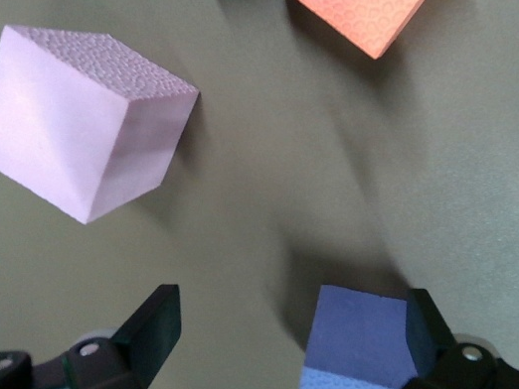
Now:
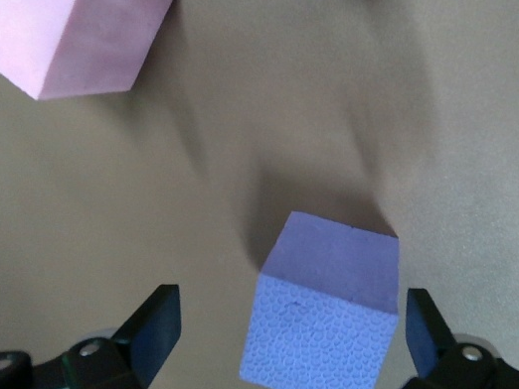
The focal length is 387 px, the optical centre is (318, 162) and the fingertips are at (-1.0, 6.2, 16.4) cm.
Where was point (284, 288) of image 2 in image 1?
[327, 378]
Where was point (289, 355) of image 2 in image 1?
out of view
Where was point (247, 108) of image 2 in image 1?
[271, 194]
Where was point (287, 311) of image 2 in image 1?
out of view
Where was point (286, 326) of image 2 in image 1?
out of view
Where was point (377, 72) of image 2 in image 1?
[391, 155]
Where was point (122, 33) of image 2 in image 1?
[153, 144]
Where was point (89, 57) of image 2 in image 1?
[127, 174]
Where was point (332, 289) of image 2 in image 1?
[371, 375]
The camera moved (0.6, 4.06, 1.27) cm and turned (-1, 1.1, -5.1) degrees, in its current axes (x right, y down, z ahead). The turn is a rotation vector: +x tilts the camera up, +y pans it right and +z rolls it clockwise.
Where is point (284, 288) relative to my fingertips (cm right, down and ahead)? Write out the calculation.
In image 1: (327, 378)
Lens distortion: small
Corrected for the turn = (327, 378) rotated by (1, -1.1, 5.1) degrees = (301, 369)
Parallax in y = 369 − 288 = 81 px
Pixels from centre = 369 − 162 = 207 px
Depth = (focal length × move down − pixels from centre × move ahead) / parallax = (387 × 4.06 − 207 × 1.27) / 81 = (1571.22 − 262.89) / 81 = 1308.33 / 81 = 16.2 cm
Right of the camera = (x − centre x) × depth / focal length = (284 − 318) × 16.2 / 387 = -1.4 cm
Down from the camera = (y − centre y) × depth / focal length = (288 − 162) × 16.2 / 387 = 5.3 cm
Offset = (right, down, depth) − fingertips = (-1.4, 5.3, 16.2) − (-1.0, 6.2, 16.4) = (-0.4, -0.9, -0.2) cm
Between the fingers? yes
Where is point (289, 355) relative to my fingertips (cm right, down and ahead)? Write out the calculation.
In image 1: out of view, so can't triangulate
Depth by eye ≈ 16.5 cm
Right of the camera ≈ -1.2 cm
Down from the camera ≈ 8.4 cm
Offset = (right, down, depth) − fingertips = (-1.2, 8.4, 16.5) − (-1.0, 6.2, 16.4) = (-0.2, 2.2, 0.1) cm
Between the fingers? no
